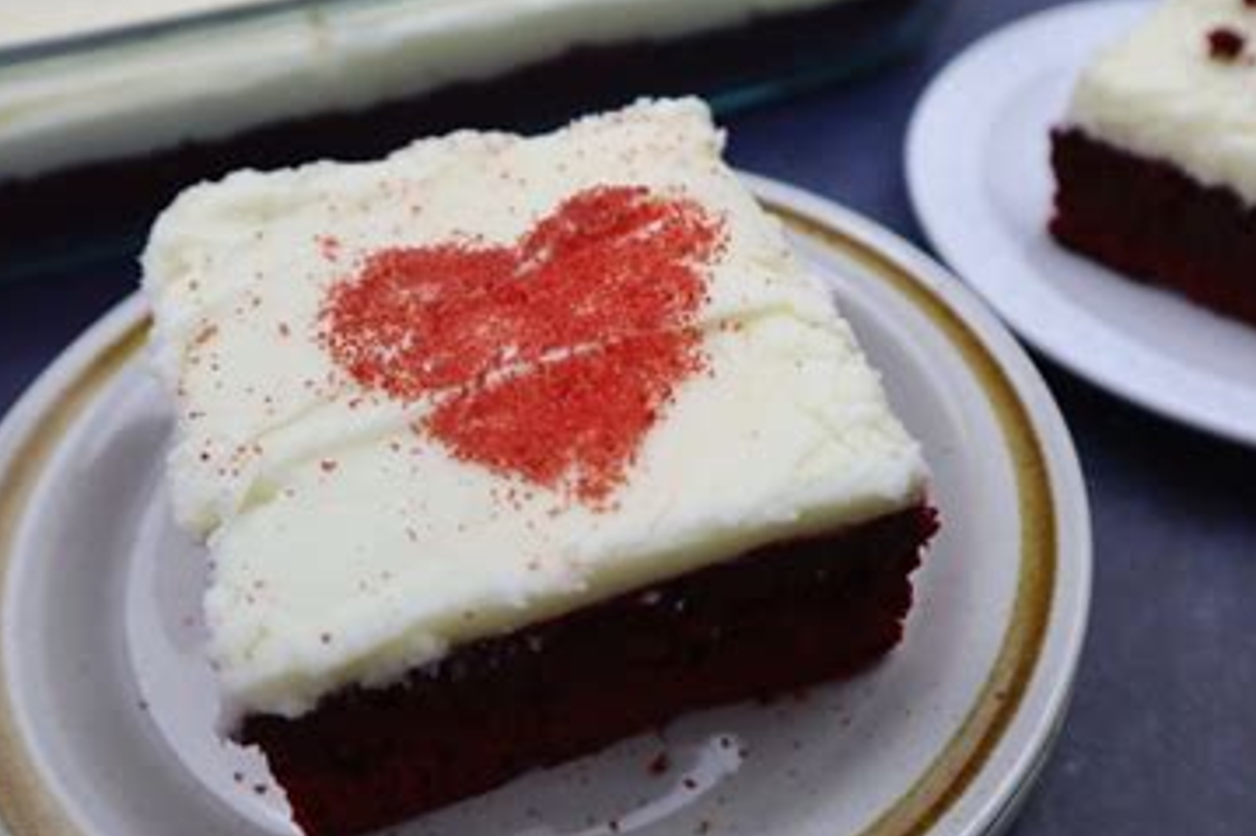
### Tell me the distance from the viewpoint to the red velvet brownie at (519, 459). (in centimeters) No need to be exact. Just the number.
24

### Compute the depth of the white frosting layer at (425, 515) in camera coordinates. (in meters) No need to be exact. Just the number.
0.24

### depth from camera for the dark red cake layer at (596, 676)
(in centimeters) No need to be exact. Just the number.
25

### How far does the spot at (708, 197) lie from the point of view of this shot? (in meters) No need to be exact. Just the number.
0.27

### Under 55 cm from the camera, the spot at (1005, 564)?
Yep

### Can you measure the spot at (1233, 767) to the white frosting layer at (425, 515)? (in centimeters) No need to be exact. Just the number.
10

